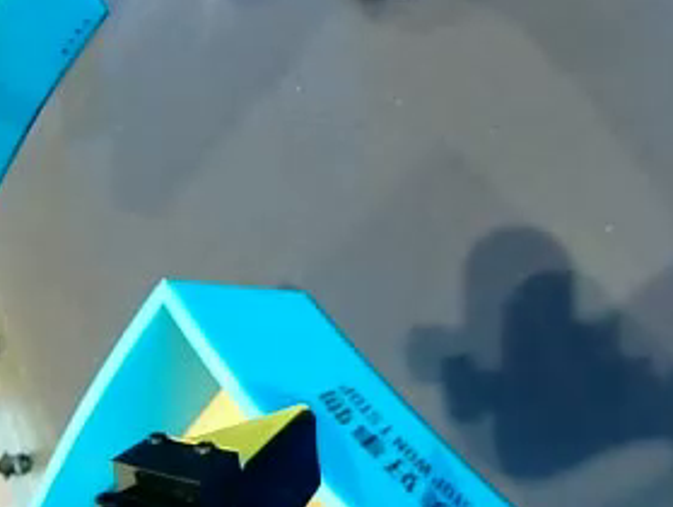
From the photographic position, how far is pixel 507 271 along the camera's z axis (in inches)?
12.12

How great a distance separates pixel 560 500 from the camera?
28.0 cm

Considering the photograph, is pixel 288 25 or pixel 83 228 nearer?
pixel 288 25

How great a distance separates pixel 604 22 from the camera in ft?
0.973

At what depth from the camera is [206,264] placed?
0.399m

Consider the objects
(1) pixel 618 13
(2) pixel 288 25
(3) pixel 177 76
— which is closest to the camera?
(1) pixel 618 13

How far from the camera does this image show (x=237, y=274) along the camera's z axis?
38.6cm

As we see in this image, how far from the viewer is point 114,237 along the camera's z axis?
447 mm

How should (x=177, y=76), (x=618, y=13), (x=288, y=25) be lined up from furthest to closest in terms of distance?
1. (x=177, y=76)
2. (x=288, y=25)
3. (x=618, y=13)

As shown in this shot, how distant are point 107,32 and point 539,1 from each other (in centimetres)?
45.4

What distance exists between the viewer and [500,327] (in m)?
0.307

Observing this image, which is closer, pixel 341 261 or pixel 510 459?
pixel 510 459

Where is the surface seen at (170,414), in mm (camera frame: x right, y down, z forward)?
(-124, 110, 336)

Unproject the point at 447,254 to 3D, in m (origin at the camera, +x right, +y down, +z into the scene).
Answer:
(0.071, 0.001, 0.324)

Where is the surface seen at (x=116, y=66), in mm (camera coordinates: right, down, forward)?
(-245, -183, 479)

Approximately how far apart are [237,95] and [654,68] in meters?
0.323

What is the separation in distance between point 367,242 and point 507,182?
4.02 inches

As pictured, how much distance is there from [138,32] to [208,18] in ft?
0.323

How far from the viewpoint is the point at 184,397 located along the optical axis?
33.2 cm

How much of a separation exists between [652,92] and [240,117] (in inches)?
12.31

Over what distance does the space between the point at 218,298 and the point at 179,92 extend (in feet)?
0.824

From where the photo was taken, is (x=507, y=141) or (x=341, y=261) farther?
(x=341, y=261)

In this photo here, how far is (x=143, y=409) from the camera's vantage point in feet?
0.966
